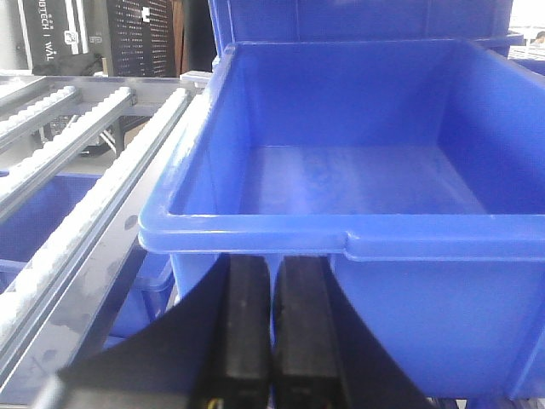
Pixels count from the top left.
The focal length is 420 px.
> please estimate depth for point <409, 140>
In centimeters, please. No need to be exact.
67 centimeters.
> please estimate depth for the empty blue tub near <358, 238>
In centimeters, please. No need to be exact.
22 centimeters.
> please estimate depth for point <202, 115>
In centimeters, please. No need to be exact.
38 centimeters.
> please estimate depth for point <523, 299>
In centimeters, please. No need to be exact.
25 centimeters.
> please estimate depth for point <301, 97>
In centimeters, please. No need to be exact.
65 centimeters.
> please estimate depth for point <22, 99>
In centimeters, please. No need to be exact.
104 centimeters.
